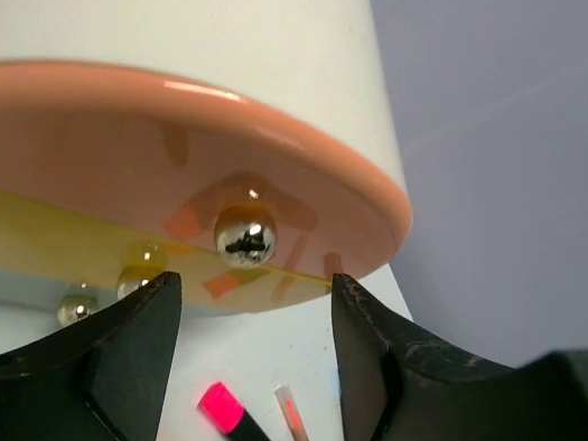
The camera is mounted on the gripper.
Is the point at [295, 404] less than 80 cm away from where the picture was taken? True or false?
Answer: true
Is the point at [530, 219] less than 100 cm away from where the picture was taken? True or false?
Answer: true
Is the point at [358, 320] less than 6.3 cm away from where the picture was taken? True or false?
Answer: false
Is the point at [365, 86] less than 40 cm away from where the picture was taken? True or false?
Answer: true
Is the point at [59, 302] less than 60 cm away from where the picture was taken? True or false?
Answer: true
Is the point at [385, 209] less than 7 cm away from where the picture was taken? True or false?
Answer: false
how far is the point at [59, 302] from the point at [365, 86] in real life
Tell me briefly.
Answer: It's about 20.9 cm.
